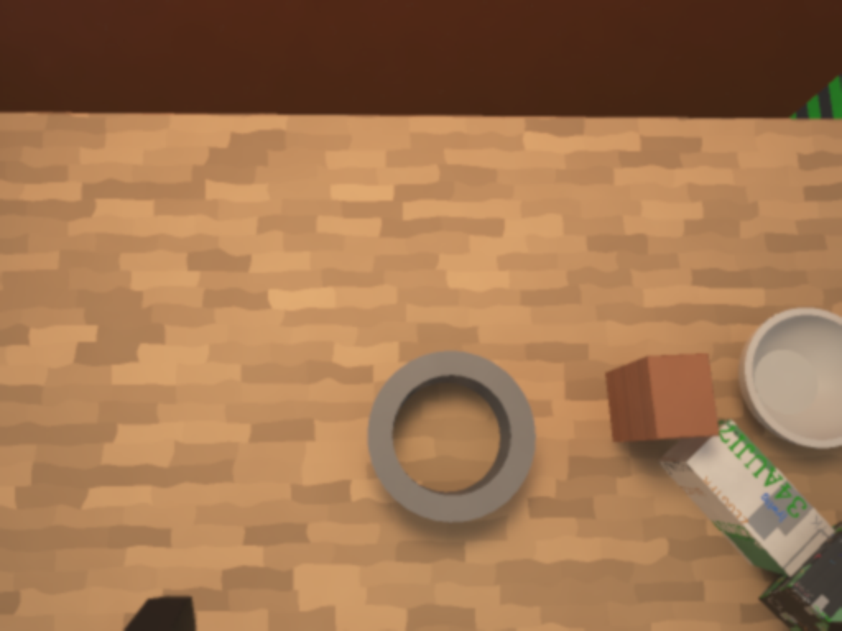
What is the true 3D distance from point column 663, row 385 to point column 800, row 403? 0.155 m.
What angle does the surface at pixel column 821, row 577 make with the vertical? 69°.
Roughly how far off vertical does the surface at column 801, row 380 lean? 90°.
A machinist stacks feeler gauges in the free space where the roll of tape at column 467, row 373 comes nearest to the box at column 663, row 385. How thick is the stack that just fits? 0.064 m.
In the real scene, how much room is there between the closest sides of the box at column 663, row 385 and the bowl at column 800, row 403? 0.046 m.
